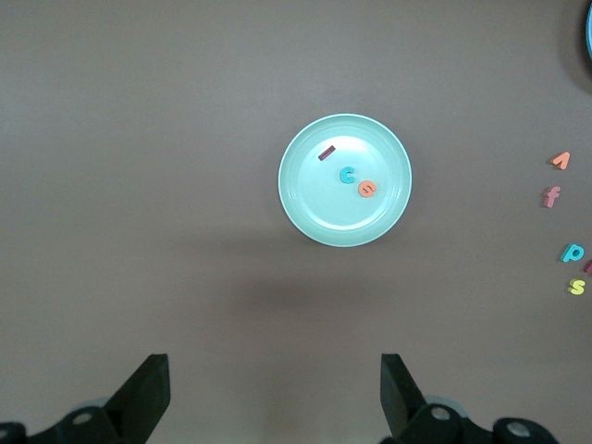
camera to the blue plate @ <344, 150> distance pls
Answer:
0.539 m
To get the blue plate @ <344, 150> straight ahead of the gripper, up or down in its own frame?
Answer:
Up
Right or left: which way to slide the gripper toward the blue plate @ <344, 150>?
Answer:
Right
